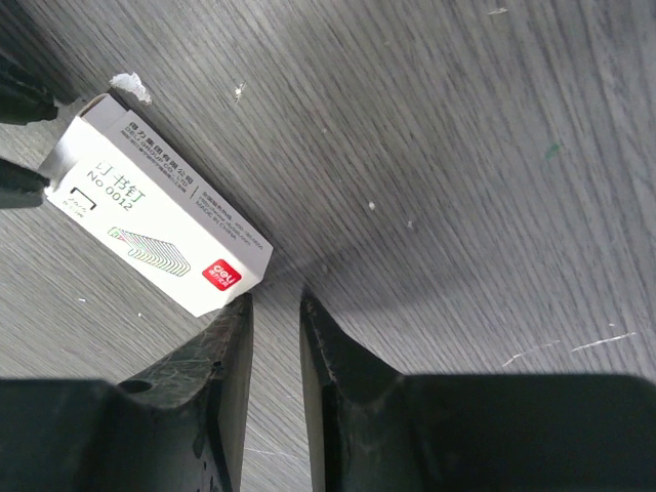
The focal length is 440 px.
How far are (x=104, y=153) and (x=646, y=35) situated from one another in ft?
0.369

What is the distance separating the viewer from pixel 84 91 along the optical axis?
4.19 inches

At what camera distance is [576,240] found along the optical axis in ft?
0.390

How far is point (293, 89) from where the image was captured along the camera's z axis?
10.1 cm

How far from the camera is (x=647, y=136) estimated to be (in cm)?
10.0

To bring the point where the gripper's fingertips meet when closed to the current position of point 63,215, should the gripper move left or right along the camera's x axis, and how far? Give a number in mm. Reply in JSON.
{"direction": "left", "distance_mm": 68}

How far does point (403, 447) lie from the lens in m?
0.039

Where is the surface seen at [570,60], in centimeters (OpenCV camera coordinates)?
(4.7, -3.6, 9.2)

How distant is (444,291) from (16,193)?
116mm

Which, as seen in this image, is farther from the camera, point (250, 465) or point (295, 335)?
point (250, 465)

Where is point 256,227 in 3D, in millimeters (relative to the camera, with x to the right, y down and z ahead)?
(-21, -6, 129)

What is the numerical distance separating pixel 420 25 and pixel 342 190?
0.042m

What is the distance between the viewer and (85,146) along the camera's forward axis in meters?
0.098

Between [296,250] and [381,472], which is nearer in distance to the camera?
[381,472]

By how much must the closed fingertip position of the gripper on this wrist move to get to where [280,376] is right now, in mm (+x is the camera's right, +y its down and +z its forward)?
(-2, 33, 31)

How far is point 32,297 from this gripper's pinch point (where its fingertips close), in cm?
10.3

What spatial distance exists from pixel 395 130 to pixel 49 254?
0.413ft

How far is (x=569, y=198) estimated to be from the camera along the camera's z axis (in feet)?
0.366

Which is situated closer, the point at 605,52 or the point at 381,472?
the point at 381,472

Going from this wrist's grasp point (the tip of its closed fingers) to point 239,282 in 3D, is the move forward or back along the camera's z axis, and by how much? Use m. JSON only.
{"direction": "back", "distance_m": 0.030}

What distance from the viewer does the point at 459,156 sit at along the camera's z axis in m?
0.107

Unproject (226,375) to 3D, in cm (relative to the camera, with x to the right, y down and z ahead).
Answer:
(-1.9, 2.4, 8.0)

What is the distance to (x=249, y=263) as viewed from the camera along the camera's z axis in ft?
0.385

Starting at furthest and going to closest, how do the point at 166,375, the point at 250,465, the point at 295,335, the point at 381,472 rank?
the point at 250,465 → the point at 295,335 → the point at 166,375 → the point at 381,472

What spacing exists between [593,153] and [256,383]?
0.144m

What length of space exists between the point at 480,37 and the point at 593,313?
89 mm

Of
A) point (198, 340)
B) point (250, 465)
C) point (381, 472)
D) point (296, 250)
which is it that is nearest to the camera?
point (381, 472)
